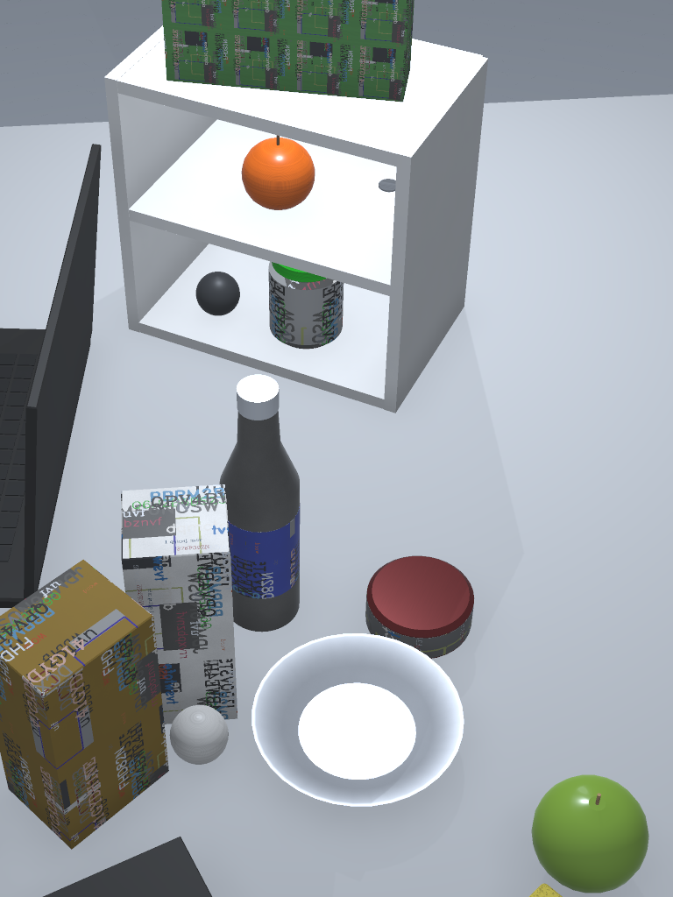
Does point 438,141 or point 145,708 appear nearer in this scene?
point 145,708

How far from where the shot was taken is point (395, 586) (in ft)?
3.93

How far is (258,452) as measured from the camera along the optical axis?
109.2cm

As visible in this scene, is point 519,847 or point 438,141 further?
point 438,141

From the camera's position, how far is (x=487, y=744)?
1133 mm

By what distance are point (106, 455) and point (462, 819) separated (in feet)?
1.55

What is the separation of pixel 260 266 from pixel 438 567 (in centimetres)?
45.7

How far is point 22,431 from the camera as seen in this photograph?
1.35 m

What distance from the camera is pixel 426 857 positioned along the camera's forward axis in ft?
3.48

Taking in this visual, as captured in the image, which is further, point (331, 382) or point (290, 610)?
point (331, 382)

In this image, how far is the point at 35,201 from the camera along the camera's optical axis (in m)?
1.64

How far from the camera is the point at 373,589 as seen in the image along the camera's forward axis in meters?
1.20

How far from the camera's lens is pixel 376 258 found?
1.33 meters

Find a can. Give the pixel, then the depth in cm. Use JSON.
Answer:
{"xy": [421, 604], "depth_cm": 118.5}

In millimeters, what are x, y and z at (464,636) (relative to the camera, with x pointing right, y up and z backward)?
(101, -148, -1195)

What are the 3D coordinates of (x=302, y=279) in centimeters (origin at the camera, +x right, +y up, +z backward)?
(-3.1, 15.4, -138.5)

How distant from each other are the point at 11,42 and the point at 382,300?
2592mm

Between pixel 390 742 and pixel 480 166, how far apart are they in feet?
2.61
